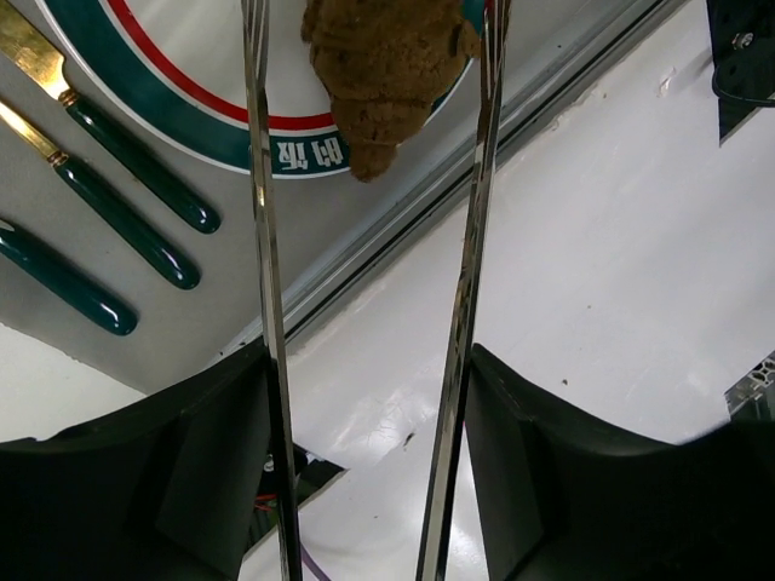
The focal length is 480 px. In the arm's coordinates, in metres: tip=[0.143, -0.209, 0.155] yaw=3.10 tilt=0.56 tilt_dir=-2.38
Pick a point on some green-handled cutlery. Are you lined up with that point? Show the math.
Green-handled cutlery: pixel (30, 51)
Spot straight below the gripper: (278, 217)
Offset right in the picture ≈ -0.092 m
Offset up in the picture ≈ 0.081 m
Picture right, in the arm's axes = (cos(yaw), sin(yaw)) = (cos(3.10), sin(3.10)) = (-0.999, 0.042)
Picture up, in the arm's axes = (-sin(yaw), cos(yaw)) = (-0.042, -0.999)
Move = offset right × picture right + offset up × picture up = -0.092 × (-0.999, 0.042) + 0.081 × (-0.042, -0.999) = (0.089, -0.085) m
Goal = tip + move = (0.143, -0.209) + (0.089, -0.085) = (0.232, -0.294) m
Distance to move = √(0.089² + (-0.085)²) = 0.123 m
Lined up (within 0.02 m)? 0.123 ≥ 0.02, so no
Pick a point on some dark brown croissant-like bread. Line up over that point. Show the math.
Dark brown croissant-like bread: pixel (385, 57)
Spot straight below the gripper: (278, 217)
Offset right in the picture ≈ 0.041 m
Offset up in the picture ≈ 0.080 m
Picture right, in the arm's axes = (cos(yaw), sin(yaw)) = (cos(3.10), sin(3.10)) = (-0.999, 0.042)
Picture up, in the arm's axes = (-sin(yaw), cos(yaw)) = (-0.042, -0.999)
Move = offset right × picture right + offset up × picture up = 0.041 × (-0.999, 0.042) + 0.080 × (-0.042, -0.999) = (-0.044, -0.078) m
Goal = tip + move = (0.143, -0.209) + (-0.044, -0.078) = (0.099, -0.287) m
Distance to move = √((-0.044)² + (-0.078)²) = 0.090 m
Lined up before moving (within 0.02 m)? 0.090 ≥ 0.02, so no
